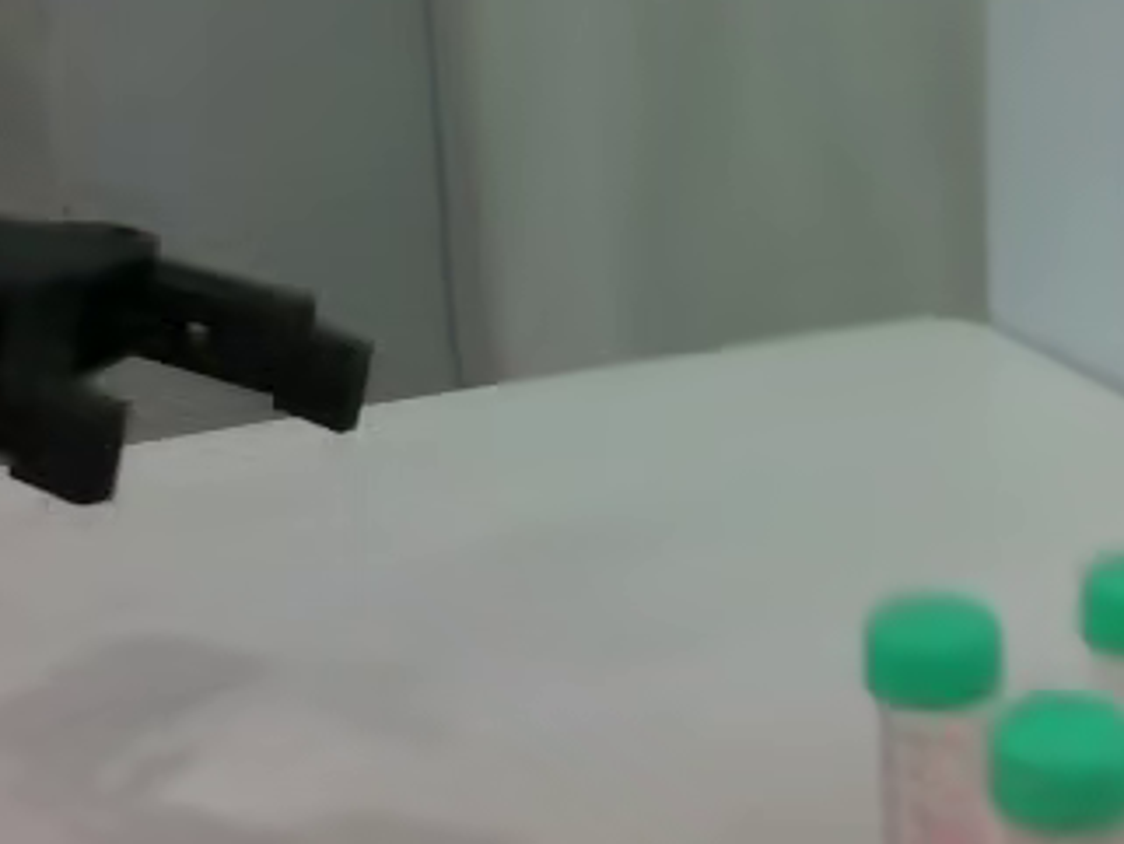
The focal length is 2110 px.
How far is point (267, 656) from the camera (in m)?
0.632
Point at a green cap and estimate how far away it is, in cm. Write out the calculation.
Position in the image: (1059, 747)
Edges: (1064, 695), (1064, 835)
Apparent span = 835 - 695 = 140 px
True span: about 2.0 cm
Depth = focal length * true span / apparent span = 2110 * 2.0 / 140 = 30.1 cm
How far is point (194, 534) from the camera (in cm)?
72.6
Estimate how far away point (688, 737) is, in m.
0.578
